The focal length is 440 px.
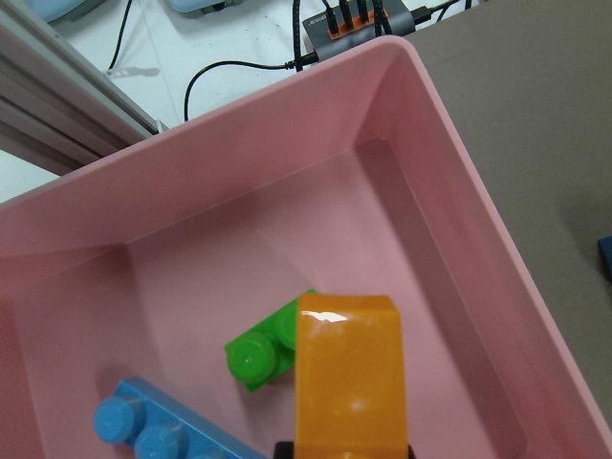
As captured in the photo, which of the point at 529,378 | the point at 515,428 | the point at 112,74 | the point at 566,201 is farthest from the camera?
the point at 112,74

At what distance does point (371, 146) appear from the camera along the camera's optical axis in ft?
1.02

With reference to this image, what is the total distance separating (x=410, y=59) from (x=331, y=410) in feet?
0.54

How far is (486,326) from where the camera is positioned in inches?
10.32

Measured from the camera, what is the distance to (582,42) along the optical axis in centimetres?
30.5

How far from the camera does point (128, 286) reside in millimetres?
316

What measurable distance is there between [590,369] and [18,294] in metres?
0.39

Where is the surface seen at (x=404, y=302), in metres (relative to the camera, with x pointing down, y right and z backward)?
(0.048, 0.063, -0.287)

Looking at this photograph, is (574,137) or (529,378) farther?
(574,137)

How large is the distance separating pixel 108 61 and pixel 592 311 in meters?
0.51

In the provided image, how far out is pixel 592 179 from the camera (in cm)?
28.6

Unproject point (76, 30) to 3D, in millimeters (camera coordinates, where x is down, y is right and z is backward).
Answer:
(-226, -264, -503)

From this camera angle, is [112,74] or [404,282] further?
[112,74]

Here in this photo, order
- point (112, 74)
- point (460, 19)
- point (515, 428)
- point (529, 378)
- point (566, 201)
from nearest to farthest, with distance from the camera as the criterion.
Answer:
point (529, 378)
point (515, 428)
point (566, 201)
point (460, 19)
point (112, 74)

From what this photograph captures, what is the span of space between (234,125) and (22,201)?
116 millimetres

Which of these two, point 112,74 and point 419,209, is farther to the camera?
point 112,74

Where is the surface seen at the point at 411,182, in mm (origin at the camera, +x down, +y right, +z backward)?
(-31, 70, -297)

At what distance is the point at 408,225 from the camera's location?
0.971 ft

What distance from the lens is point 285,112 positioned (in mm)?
239

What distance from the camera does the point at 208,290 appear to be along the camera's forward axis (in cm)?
30.7

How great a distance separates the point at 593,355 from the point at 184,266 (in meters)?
0.27

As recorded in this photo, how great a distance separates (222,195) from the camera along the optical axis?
307 millimetres

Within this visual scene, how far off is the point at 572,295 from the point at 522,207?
0.06 meters
